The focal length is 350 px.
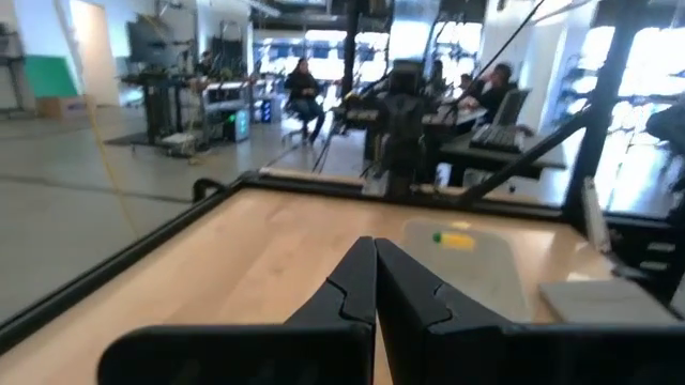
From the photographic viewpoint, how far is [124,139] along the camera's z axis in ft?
13.65

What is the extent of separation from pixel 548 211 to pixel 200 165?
359.0cm

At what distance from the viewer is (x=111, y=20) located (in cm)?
419.5

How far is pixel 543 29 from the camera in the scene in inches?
143.45

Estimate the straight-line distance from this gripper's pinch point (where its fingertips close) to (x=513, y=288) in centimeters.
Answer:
39.0

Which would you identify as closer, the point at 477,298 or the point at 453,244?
the point at 477,298

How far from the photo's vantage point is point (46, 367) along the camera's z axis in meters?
0.32

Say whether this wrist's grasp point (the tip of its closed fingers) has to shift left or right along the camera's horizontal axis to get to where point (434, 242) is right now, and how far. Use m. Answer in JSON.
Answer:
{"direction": "right", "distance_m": 0.115}

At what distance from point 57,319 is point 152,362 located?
0.47 m

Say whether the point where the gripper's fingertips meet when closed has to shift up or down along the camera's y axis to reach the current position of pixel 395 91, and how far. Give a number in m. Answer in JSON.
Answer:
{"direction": "up", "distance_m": 0.189}

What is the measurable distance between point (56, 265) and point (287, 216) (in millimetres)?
1940

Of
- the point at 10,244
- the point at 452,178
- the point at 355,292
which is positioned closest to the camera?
the point at 355,292

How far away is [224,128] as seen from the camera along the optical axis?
14.424ft

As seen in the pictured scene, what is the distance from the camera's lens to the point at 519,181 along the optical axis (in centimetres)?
93.6

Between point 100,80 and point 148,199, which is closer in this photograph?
point 148,199

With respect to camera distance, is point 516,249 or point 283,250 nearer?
point 283,250

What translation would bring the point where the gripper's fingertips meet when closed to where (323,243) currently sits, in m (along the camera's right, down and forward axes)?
(-0.046, 0.060, 0.466)

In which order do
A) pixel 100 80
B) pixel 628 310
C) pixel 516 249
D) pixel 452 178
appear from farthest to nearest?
pixel 100 80 > pixel 452 178 > pixel 516 249 > pixel 628 310

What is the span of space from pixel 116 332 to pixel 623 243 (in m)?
0.89

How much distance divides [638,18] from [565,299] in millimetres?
506

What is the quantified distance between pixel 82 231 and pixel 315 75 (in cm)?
296.0

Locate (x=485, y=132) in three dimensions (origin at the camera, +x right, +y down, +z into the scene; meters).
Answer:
(0.497, -0.227, 1.226)

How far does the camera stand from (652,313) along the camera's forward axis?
42.5 cm

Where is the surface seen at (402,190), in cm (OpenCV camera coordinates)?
(12.8, -1.1, 77.3)

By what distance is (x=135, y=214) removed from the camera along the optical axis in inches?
98.98

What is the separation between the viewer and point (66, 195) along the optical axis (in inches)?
109.22

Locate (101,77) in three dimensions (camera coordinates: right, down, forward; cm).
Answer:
(-318.8, -154.7, 447.7)
